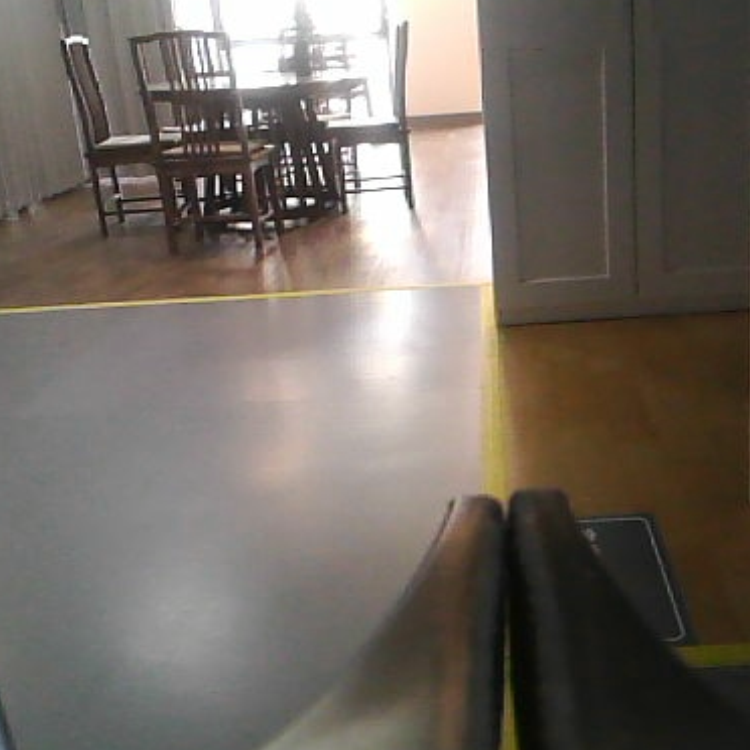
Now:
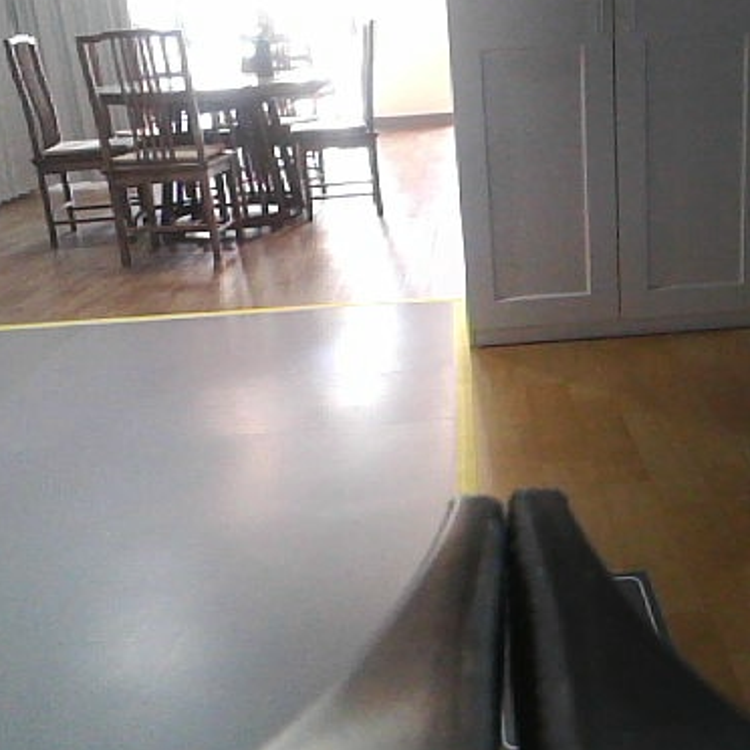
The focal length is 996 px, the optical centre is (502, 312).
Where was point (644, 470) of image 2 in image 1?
[654, 431]
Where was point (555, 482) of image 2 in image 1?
[573, 440]
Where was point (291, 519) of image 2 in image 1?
[335, 469]
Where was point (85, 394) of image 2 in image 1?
[144, 365]
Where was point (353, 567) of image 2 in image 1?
[392, 508]
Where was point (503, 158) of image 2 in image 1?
[528, 149]
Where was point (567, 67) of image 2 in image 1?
[588, 65]
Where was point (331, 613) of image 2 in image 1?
[373, 545]
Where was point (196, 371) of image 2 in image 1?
[244, 346]
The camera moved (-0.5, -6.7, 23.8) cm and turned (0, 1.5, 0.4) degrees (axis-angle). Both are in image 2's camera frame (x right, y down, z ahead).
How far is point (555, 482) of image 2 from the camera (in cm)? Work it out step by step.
Match in image 1: (573, 440)
Lens distortion: small
Corrected for the turn = (573, 440) rotated by (0, -1.5, -0.4) degrees = (548, 439)
Shift in y = 439 - 482 = -43 px
Pixels from centre = 439 - 312 = 127 px
Depth = (focal length * move down - pixels from centre * move ahead) / shift = (996 * (-6.7) - 127 * 23.8) / (-43) = (-6673.2 - 3022.6) / (-43) = -9695.8 / (-43) = 225.5 cm
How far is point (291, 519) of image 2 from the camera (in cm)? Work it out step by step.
Match in image 1: (335, 469)
Lens distortion: small
Corrected for the turn = (335, 469) rotated by (0, -1.5, -0.4) degrees = (309, 471)
Shift in y = 471 - 519 = -48 px
Pixels from centre = 471 - 312 = 159 px
Depth = (focal length * move down - pixels from centre * move ahead) / shift = (996 * (-6.7) - 159 * 23.8) / (-48) = (-6673.2 - 3784.2) / (-48) = -10457.4 / (-48) = 217.9 cm
